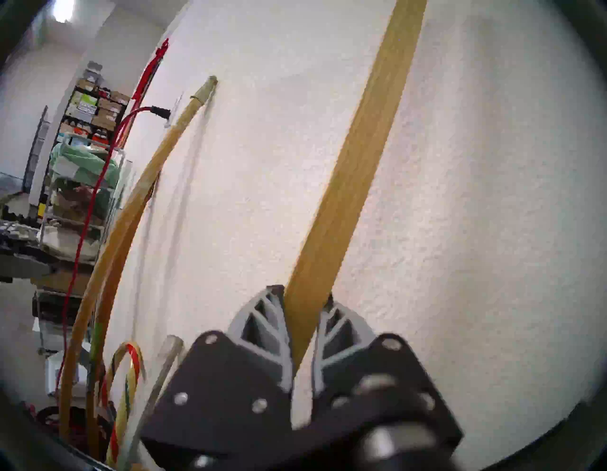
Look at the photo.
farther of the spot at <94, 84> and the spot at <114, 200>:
The spot at <94, 84>.
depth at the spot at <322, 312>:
0.10 metres.
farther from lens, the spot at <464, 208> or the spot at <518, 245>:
The spot at <464, 208>.
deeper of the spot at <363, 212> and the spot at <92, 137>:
The spot at <92, 137>.
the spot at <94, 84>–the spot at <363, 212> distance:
3.78 metres.
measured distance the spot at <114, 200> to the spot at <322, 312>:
1.06 metres.
